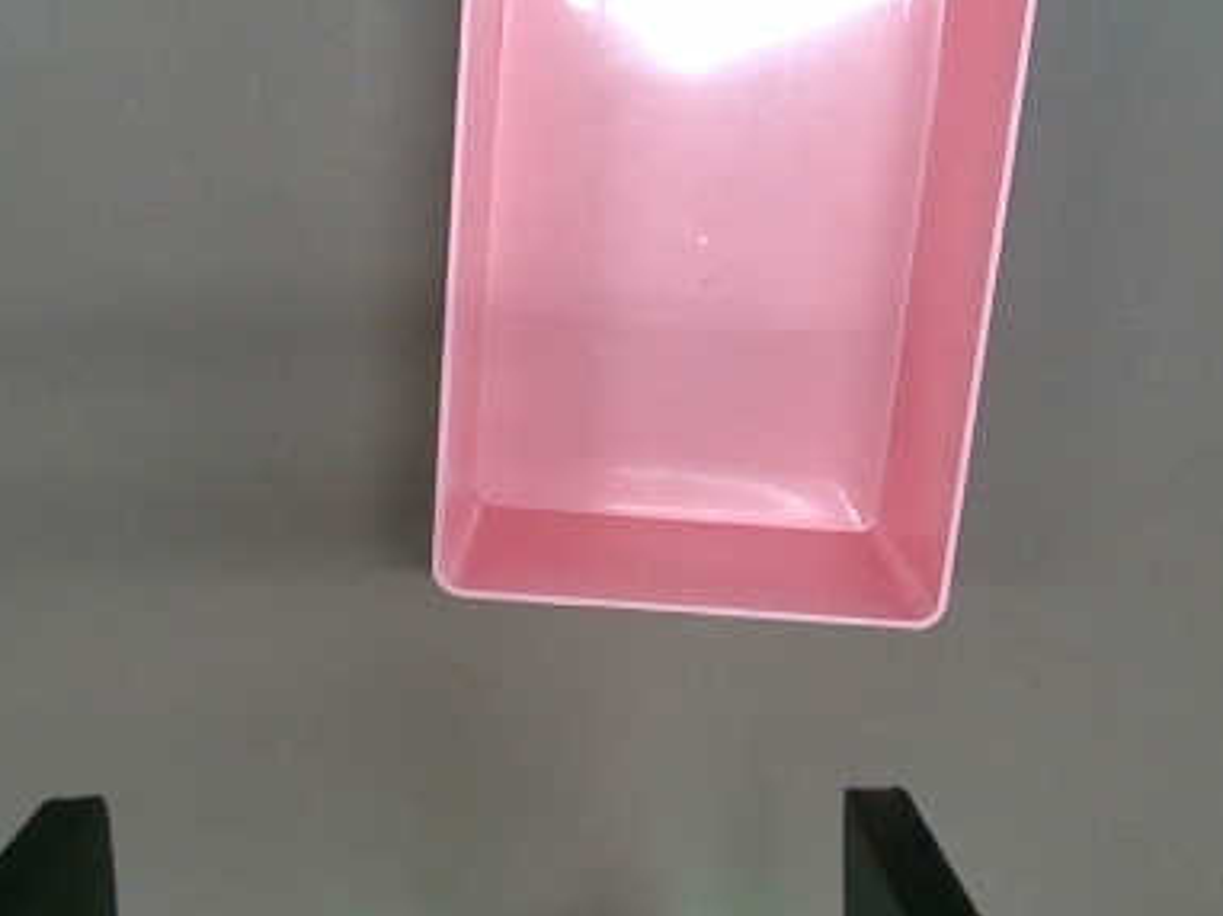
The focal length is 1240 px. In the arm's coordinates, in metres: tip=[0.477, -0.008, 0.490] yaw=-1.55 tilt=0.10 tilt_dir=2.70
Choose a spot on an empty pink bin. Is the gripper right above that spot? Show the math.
Empty pink bin: at (984, 296)
Going straight down, the gripper lands at: (573, 279)
Offset right in the picture ≈ 0.187 m
Offset up in the picture ≈ 0.003 m
Picture right, in the arm's axes = (cos(yaw), sin(yaw)) = (cos(-1.55), sin(-1.55)) = (0.021, -1.000)
Picture up, in the arm's axes = (-sin(yaw), cos(yaw)) = (1.000, 0.021)
Move = offset right × picture right + offset up × picture up = 0.187 × (0.021, -1.000) + 0.003 × (1.000, 0.021) = (0.007, -0.187) m
Goal = tip + move = (0.477, -0.008) + (0.007, -0.187) = (0.484, -0.195) m
Length of the move = √(0.007² + (-0.187)²) = 0.187 m
Lined up (within 0.02 m)? 0.187 ≥ 0.02, so no
